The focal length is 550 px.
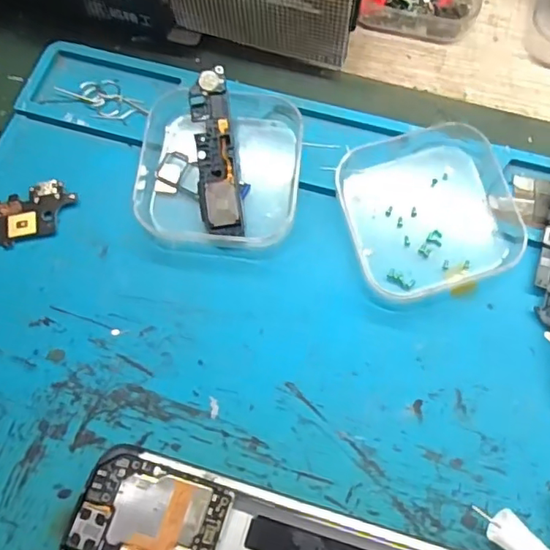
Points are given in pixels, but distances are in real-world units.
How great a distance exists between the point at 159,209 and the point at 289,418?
0.315 ft

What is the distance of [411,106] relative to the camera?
0.24 m

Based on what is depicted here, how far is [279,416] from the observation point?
0.20 metres

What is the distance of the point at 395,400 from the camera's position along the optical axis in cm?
19.8

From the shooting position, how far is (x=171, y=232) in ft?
0.73

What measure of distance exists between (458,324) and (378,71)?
124 millimetres

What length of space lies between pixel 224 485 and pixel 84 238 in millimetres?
108

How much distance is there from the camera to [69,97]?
243mm

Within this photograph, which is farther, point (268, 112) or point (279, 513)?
point (268, 112)

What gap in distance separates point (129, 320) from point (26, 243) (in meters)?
0.05

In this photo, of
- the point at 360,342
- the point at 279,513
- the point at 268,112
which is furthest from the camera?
the point at 268,112

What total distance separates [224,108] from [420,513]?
0.17m

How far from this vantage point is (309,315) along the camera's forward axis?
0.21 m

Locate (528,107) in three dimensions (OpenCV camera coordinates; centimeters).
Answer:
(11.5, -7.6, 24.3)

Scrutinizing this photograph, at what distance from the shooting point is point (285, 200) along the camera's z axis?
0.723 ft

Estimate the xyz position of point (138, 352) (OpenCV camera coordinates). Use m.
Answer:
(-0.050, 0.028, 0.207)

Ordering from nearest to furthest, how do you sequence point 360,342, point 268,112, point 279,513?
point 279,513, point 360,342, point 268,112

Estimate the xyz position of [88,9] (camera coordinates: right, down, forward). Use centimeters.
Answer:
(-8.2, -11.7, 24.3)

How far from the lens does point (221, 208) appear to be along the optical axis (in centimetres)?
21.4

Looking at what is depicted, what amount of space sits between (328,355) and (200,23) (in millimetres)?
156

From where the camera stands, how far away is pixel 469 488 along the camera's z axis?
18.7 cm

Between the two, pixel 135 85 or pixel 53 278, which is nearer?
pixel 53 278

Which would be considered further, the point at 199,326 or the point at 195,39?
the point at 195,39
